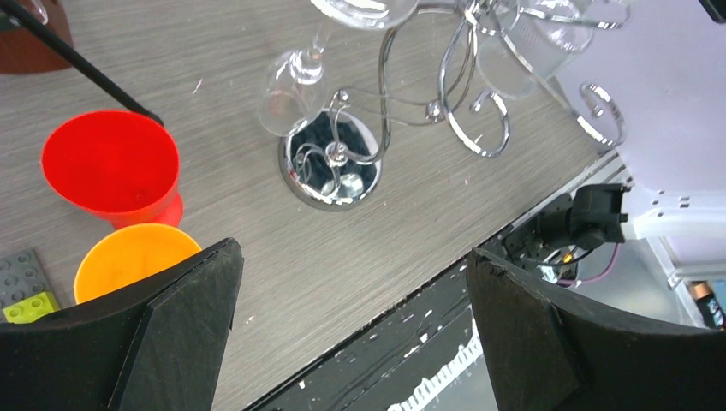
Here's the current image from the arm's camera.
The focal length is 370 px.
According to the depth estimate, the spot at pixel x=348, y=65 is 57 cm from the camera.
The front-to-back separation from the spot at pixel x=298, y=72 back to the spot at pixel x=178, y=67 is 19 cm.
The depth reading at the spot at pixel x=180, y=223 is 43 cm.
